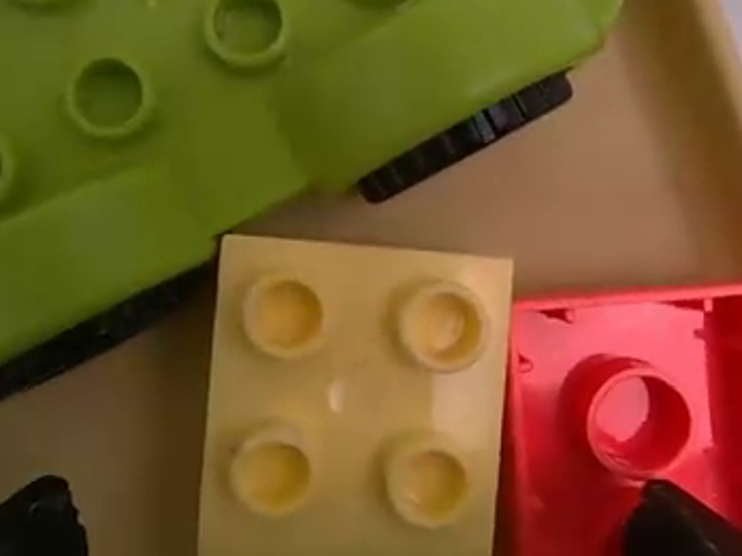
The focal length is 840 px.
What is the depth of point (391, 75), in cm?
8.1
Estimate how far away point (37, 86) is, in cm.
8.7
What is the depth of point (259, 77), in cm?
8.8
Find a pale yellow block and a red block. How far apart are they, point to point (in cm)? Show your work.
Pale yellow block: pixel (350, 482), depth ≈ 8.9 cm
Red block: pixel (638, 386), depth ≈ 10.1 cm
Gap across the image ≈ 3.6 cm
Depth gap = 10.1 - 8.9 = 1.2 cm
Total distance = sqrt(gap across the image^2 + depth gap^2) = sqrt(3.6^2 + 1.2^2) = 3.8 cm
